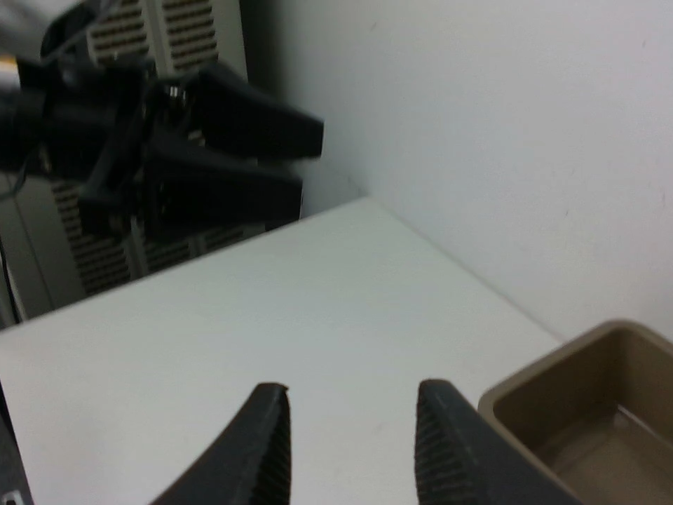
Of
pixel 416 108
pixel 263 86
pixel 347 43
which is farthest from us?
pixel 263 86

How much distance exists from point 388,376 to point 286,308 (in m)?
0.182

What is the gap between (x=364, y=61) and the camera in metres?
0.970

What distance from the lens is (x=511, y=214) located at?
807mm

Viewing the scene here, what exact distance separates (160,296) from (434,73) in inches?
19.00

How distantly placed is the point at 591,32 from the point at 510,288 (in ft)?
1.153

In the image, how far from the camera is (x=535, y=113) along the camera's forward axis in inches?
28.36

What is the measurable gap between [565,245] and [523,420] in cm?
21.9

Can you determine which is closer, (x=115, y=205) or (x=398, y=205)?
(x=115, y=205)

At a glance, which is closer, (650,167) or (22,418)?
(650,167)

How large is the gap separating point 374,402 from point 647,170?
37.7 centimetres

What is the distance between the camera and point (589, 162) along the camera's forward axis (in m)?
0.681

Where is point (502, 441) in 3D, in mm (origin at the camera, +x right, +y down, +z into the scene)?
(24, 27, 91)

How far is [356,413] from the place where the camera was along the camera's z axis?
2.358ft

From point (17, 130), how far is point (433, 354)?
579 millimetres

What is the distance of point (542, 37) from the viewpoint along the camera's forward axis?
2.222 ft

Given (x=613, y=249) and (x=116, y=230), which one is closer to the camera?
(x=116, y=230)

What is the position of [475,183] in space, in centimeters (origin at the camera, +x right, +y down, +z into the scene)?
(18.5, -9.2, 84.8)

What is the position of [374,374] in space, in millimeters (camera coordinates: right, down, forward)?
(46, 148, 764)

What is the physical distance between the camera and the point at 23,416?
28.77 inches

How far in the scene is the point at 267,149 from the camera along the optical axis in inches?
14.61

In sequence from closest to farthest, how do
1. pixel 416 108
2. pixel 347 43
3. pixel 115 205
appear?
pixel 115 205
pixel 416 108
pixel 347 43

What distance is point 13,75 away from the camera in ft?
1.032
